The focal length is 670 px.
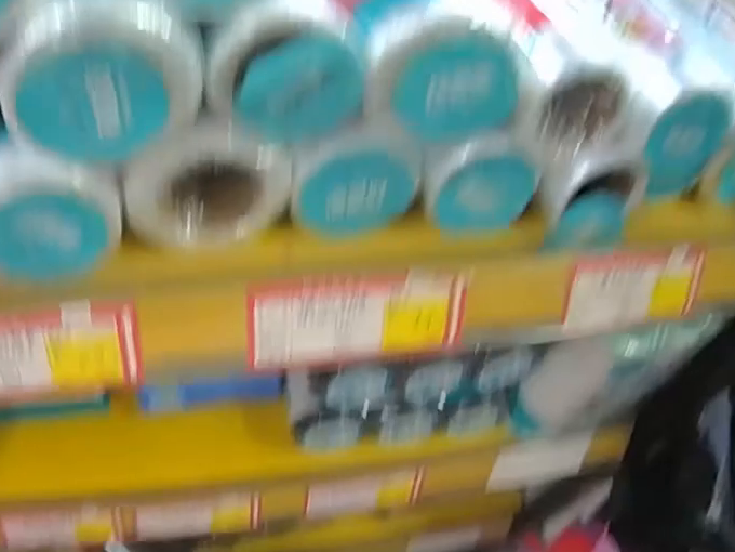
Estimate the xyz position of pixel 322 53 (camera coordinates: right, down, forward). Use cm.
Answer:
(-1.1, -6.9, 19.8)

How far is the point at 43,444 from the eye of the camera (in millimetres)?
428

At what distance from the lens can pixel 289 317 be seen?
26.3 centimetres

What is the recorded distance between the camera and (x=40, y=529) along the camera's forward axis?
413 mm

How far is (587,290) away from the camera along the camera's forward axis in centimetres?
31.1

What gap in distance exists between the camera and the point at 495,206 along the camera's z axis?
0.28 m

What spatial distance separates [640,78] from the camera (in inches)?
9.42

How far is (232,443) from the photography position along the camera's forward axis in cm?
46.9

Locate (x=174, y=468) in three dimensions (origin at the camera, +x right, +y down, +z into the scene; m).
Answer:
(-0.134, 0.137, 0.443)

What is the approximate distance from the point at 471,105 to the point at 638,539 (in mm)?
498

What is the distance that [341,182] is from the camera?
0.824ft

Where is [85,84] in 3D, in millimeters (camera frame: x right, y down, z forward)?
(-79, -57, 175)

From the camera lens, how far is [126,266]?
235 mm
